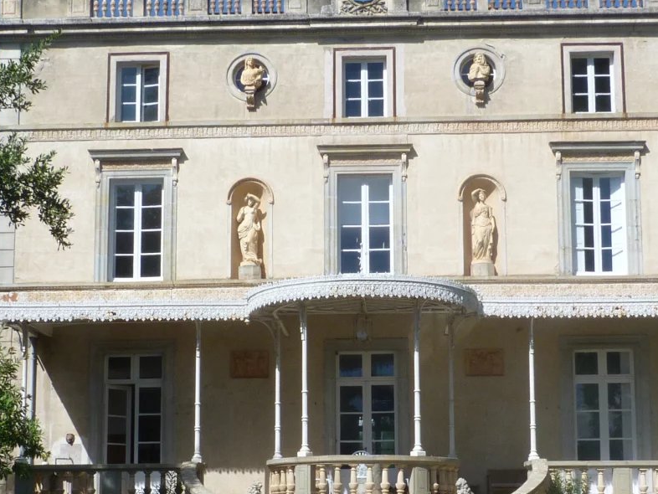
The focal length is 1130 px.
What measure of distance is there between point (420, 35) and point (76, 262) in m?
7.48

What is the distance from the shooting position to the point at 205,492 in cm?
1666

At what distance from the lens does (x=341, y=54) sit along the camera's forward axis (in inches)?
838

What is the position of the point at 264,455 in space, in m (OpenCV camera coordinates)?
(-1.12, 3.63, 19.54)

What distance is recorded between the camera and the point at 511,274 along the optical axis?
20.0 metres

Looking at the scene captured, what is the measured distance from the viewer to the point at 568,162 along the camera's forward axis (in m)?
20.5

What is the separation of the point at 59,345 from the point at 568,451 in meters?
9.15

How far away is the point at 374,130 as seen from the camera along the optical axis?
823 inches

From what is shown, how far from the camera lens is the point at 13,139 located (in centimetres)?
1666

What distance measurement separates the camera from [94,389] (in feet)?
65.6

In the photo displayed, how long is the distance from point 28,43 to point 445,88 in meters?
7.70

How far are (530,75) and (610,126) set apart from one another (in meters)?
1.72

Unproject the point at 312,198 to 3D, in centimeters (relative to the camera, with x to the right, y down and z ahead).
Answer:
(-29, -84, 2056)

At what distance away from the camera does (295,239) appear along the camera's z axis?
2047 centimetres

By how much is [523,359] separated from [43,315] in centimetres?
823

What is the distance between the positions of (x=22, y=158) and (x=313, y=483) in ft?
19.2

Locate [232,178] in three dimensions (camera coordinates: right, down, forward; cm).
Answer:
(-174, -121, 2078)

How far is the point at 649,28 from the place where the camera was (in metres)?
21.0
